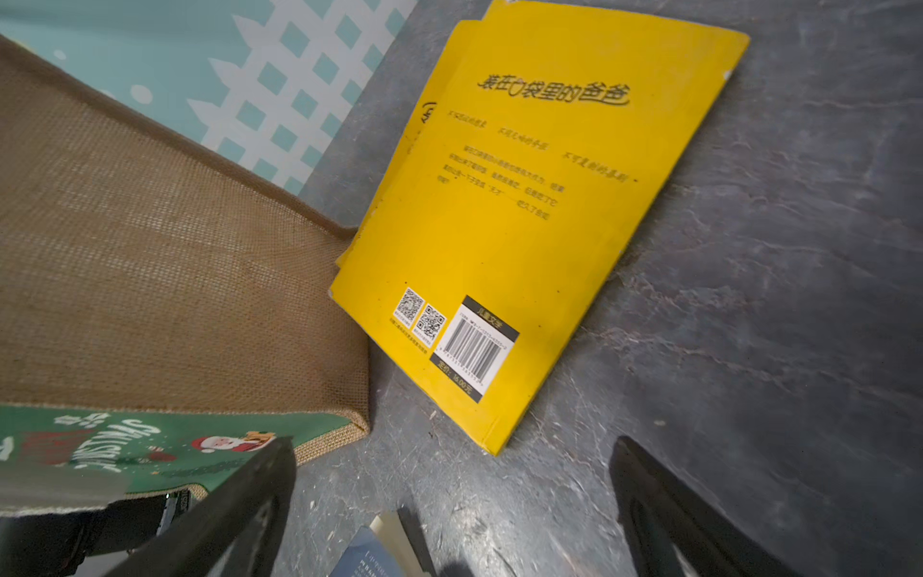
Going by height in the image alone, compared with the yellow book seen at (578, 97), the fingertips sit lower.
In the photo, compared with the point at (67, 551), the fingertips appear higher.
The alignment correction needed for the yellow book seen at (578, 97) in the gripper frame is 6.2 centimetres right and 9.2 centimetres up.
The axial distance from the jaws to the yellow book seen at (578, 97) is 12.5 centimetres.
